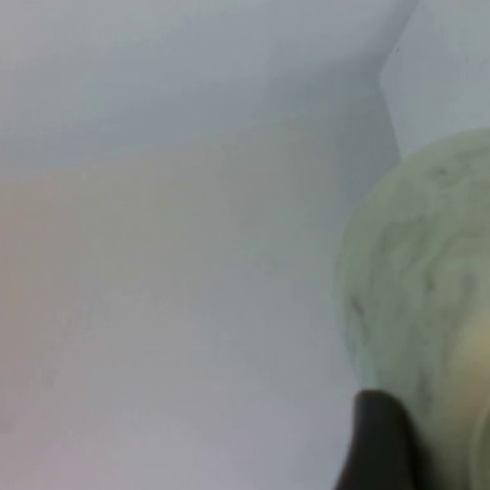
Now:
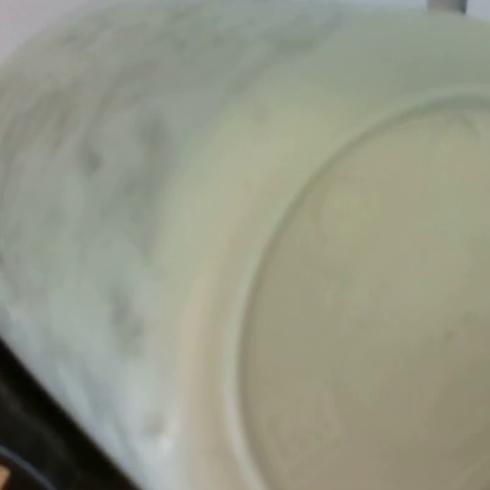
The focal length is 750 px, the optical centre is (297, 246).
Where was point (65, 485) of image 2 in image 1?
moved
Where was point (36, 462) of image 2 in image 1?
moved
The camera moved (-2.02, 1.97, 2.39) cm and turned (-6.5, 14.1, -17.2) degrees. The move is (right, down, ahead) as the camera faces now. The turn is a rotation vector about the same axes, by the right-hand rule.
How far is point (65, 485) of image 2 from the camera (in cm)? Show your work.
Match in image 1: it moved, so can't triangulate
Depth ~ 11.4 cm
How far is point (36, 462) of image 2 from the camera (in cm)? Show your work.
Match in image 1: it moved, so can't triangulate
Depth ~ 12.3 cm
